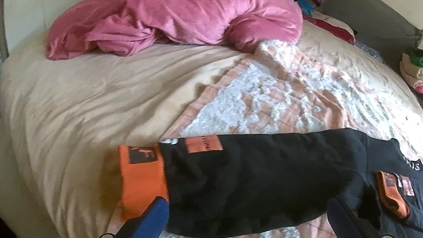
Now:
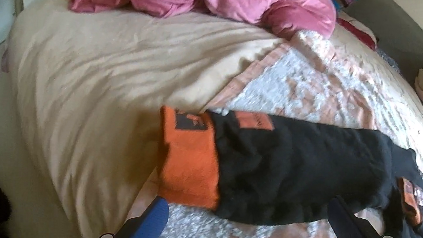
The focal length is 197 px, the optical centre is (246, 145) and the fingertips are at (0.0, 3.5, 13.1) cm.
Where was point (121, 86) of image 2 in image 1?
[91, 130]
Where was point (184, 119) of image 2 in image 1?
[137, 154]
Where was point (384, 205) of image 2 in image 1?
[353, 206]
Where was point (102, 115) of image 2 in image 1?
[79, 157]
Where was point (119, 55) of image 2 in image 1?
[89, 101]
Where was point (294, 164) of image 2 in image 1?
[242, 179]
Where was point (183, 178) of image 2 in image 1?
[137, 203]
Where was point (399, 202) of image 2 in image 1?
[374, 199]
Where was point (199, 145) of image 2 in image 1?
[149, 174]
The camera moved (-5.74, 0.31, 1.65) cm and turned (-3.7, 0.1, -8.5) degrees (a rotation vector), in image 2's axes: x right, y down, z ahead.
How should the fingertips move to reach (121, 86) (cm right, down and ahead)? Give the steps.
Match in image 1: (91, 130)
Lens distortion: too large to triangulate
Depth ≈ 17.2 cm
Right of the camera ≈ -13.4 cm
Down from the camera ≈ -6.3 cm
Offset = (right, down, depth) − fingertips = (-13.4, -6.3, 17.2) − (0.0, 3.5, 13.1) = (-13.4, -9.8, 4.1) cm
Between the fingers? no
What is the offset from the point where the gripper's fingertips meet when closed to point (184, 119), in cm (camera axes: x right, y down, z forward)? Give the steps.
Match in image 1: (137, 154)
Lens distortion: too large to triangulate
Depth ≈ 15.7 cm
Right of the camera ≈ -5.2 cm
Down from the camera ≈ -2.1 cm
Offset = (right, down, depth) − fingertips = (-5.2, -2.1, 15.7) − (0.0, 3.5, 13.1) = (-5.2, -5.6, 2.6) cm
Between the fingers? no
